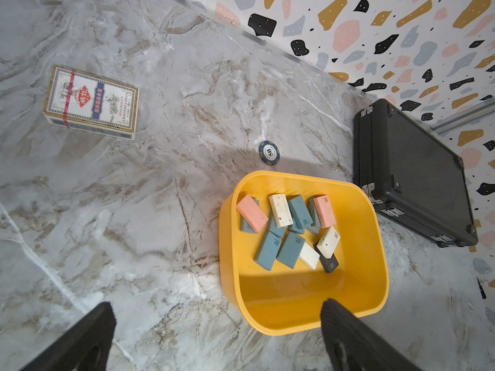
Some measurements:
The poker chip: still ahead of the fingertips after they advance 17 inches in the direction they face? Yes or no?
No.
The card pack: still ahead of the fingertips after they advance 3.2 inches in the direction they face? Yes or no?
Yes.
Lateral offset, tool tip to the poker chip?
Right: 3.3 inches.
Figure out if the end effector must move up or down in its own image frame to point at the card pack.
Up.
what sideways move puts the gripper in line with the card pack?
Left: 5.6 inches.
